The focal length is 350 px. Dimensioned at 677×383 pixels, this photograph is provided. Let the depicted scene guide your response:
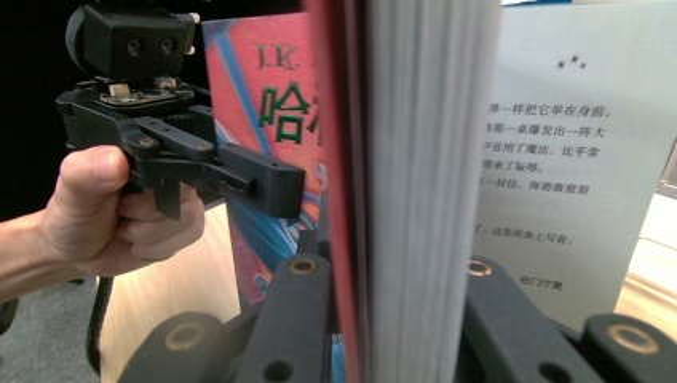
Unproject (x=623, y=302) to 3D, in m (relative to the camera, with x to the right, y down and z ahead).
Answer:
(0.252, 0.098, 0.304)

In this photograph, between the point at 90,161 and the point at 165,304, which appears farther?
the point at 165,304

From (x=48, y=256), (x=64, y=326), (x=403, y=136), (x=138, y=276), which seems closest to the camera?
(x=403, y=136)

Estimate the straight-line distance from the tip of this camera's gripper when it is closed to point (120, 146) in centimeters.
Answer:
11.7

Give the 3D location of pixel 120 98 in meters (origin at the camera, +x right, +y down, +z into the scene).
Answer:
(-0.108, -0.046, 0.171)

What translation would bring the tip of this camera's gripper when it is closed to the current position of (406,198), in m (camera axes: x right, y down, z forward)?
(0.002, -0.005, -0.057)

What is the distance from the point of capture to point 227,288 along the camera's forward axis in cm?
39.4

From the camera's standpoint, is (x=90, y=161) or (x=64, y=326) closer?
(x=90, y=161)

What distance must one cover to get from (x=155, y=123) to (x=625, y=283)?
403mm

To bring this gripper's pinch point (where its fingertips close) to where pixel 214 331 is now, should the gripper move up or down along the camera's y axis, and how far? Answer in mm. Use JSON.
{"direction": "down", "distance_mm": 18}

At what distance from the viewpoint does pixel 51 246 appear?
0.198 meters

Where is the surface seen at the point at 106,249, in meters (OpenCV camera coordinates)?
(-0.142, 0.036, 0.211)

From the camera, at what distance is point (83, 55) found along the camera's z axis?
0.559ft

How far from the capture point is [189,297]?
391mm

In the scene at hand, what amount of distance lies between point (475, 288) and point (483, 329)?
12 millimetres

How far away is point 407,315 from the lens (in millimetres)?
62

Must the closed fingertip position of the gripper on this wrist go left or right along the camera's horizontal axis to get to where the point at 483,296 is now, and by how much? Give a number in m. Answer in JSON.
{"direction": "right", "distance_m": 0.020}

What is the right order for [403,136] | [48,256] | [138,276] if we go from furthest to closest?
1. [138,276]
2. [48,256]
3. [403,136]

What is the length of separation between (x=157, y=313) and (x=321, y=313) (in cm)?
39.1

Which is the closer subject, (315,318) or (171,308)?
(315,318)

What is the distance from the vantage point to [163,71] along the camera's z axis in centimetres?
18.8

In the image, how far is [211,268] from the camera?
0.426 meters

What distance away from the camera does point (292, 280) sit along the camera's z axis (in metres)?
0.072

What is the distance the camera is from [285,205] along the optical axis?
0.458ft

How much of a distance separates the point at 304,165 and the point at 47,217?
15.3 cm

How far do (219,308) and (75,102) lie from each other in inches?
10.47

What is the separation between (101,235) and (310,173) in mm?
139
